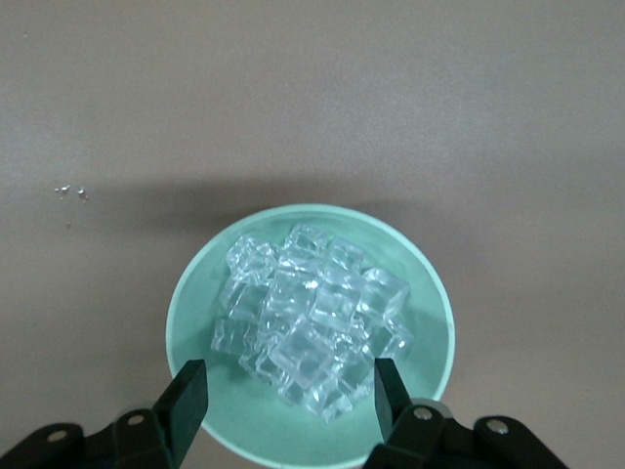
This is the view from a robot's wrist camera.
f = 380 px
- what depth is the ice seen at (313, 312) at
- 20.3cm
- Estimate the real-world distance between the ice seen at (313, 312) and the pale green bowl seen at (195, 292).
- 6.2cm
- Tell me the distance from the viewpoint to the pale green bowl seen at (195, 292).
- 18.5cm
- I'm trying to figure out if the surface at (57, 198) or the surface at (152, 408) is closer to the camera. Which?
- the surface at (152, 408)
- Tell me which of the surface at (313, 324) and the surface at (74, 359) is more distant from the lens.
- the surface at (74, 359)
- How far is the surface at (313, 324) to the surface at (74, 359)?
- 15.7cm
- How far away does the surface at (18, 244) sit from the point where this was shot?
- 22.3cm
- What's the distance from my viewpoint to the surface at (539, 261)?
- 22.3cm
